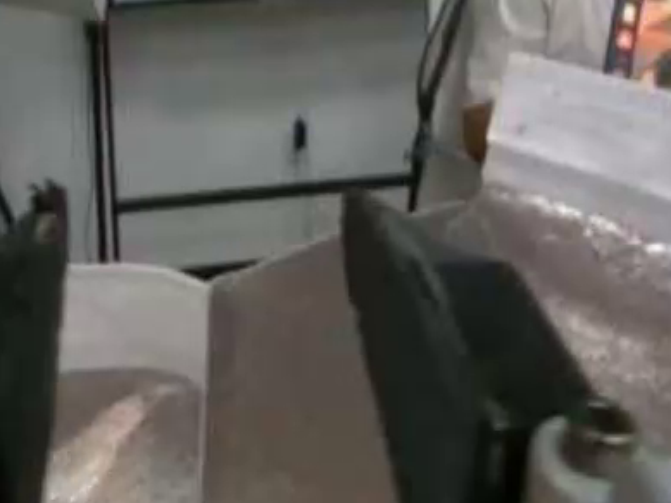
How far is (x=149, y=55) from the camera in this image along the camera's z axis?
2909mm

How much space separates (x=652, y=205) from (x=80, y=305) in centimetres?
17.7

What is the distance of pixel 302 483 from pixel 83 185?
281.5cm

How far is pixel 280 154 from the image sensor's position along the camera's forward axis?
3.204 m

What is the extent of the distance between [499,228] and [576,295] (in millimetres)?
27

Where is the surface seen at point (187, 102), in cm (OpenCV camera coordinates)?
(-54.5, -41.0, 301.1)

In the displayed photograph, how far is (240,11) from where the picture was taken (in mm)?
2994

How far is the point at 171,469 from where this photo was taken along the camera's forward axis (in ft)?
1.032

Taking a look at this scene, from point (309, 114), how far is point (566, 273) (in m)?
2.975

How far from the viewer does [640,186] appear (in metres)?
0.264

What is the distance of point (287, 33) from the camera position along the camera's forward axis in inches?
121.24

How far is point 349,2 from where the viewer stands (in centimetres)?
313.9

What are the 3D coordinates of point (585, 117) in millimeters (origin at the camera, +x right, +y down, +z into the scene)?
(74, -31, 279)

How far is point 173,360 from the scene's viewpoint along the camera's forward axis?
11.50 inches

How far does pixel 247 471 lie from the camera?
30.1 cm

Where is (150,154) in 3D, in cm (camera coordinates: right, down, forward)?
(-68.1, -27.1, 301.2)

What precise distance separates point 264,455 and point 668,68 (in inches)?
42.46
